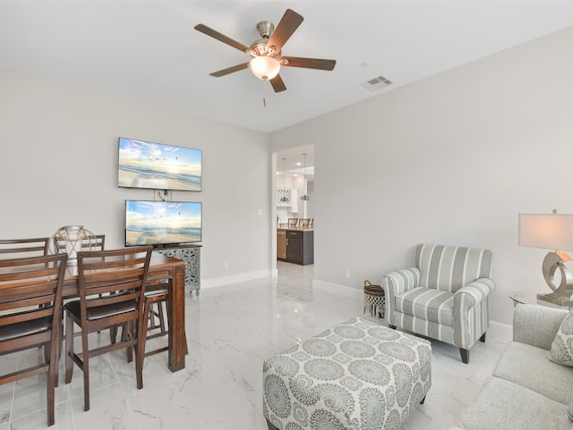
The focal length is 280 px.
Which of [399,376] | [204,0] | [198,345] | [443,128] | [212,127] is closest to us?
[399,376]

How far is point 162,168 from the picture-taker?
424cm

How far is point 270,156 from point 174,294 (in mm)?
3961

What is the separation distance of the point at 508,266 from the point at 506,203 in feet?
2.05

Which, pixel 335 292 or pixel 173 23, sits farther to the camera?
pixel 335 292

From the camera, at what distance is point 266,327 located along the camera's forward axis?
3.15m

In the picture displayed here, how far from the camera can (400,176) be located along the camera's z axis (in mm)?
3674

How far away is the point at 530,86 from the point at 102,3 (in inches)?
149

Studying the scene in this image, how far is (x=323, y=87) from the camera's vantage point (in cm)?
360

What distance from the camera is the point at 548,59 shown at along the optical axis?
8.46ft

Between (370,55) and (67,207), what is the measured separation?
13.1 feet

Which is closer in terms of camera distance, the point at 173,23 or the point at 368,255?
the point at 173,23

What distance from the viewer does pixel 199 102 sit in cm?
411

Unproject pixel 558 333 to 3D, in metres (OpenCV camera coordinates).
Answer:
(1.46, 0.64, 1.51)

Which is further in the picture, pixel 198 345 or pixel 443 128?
pixel 443 128

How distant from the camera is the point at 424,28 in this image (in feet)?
8.08

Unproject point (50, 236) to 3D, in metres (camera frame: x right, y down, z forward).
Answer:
(-2.87, 0.26, 3.46)

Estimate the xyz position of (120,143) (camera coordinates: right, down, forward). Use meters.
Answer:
(-2.27, -0.98, 3.88)

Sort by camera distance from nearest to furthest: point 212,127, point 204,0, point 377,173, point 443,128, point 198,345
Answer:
point 204,0
point 198,345
point 443,128
point 377,173
point 212,127

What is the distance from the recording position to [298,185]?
395 inches

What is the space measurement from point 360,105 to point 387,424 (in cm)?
380

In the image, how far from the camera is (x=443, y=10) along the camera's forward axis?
2.23 m

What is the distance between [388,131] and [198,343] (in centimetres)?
340
